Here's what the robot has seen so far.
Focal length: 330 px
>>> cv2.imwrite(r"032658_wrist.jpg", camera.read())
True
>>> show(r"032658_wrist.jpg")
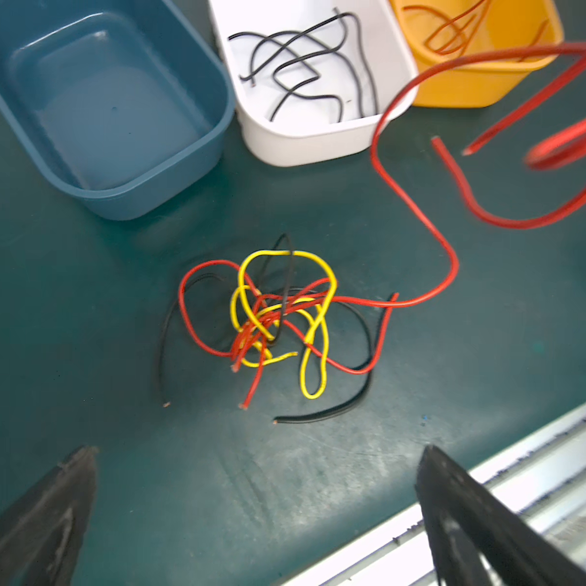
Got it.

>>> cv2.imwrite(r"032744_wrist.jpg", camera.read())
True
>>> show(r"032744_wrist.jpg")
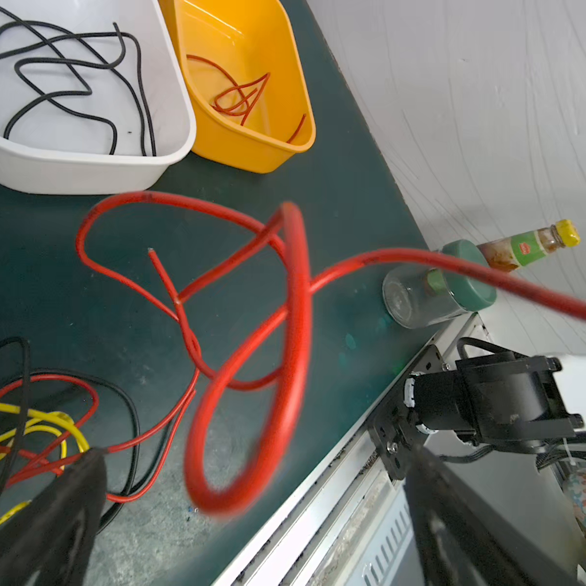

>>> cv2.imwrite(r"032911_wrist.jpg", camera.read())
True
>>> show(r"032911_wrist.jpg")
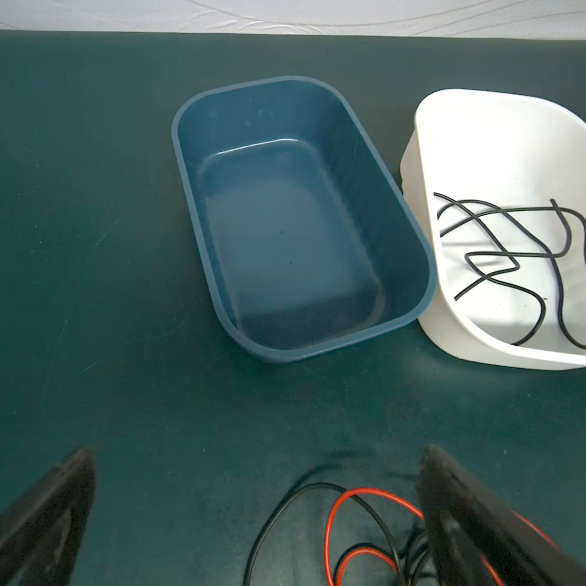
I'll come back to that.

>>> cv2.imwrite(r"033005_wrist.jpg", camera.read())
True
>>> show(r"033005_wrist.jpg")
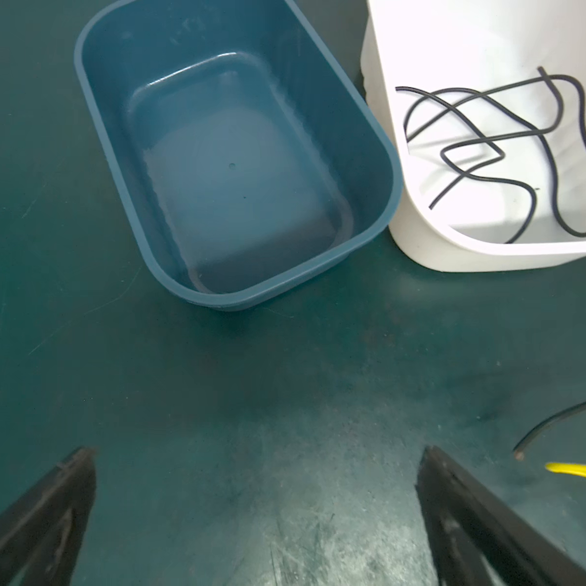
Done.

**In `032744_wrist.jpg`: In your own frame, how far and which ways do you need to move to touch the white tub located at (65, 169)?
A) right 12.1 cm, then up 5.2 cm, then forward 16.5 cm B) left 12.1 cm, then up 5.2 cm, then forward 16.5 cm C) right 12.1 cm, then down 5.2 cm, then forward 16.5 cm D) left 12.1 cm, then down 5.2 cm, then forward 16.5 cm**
B)

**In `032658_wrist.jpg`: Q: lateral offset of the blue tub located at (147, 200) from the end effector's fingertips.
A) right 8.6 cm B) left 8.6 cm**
B)

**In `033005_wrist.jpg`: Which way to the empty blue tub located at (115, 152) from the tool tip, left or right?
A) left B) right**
A)

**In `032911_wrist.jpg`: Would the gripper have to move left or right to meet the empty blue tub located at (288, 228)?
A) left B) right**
B)

